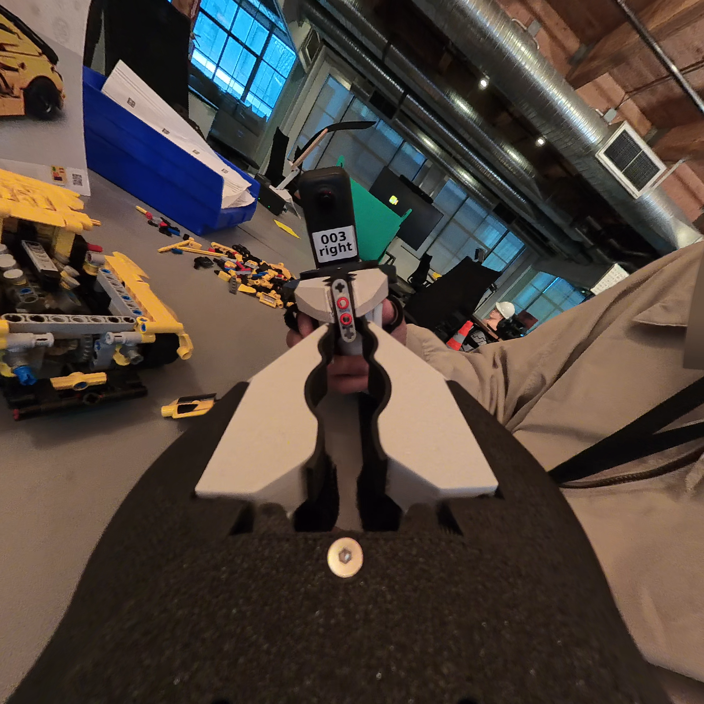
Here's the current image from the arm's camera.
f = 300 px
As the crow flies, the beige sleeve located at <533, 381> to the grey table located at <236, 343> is 36.6 centimetres.
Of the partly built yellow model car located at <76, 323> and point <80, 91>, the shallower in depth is the partly built yellow model car located at <76, 323>.
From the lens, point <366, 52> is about 466.4 centimetres away.
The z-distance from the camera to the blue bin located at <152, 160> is 42.3 centimetres.
